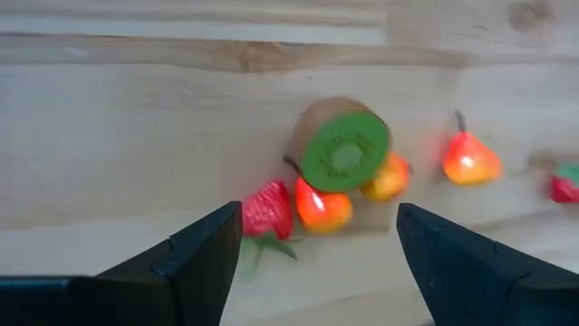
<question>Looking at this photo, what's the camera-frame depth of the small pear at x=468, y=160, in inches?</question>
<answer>7.4 in</answer>
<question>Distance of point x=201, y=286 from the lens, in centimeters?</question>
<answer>7.0 cm</answer>
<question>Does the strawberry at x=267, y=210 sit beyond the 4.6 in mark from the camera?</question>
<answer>yes</answer>
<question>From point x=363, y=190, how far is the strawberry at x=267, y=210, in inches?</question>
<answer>2.3 in</answer>
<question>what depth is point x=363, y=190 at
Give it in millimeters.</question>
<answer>172 mm</answer>
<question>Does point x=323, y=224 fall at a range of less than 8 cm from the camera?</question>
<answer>no</answer>
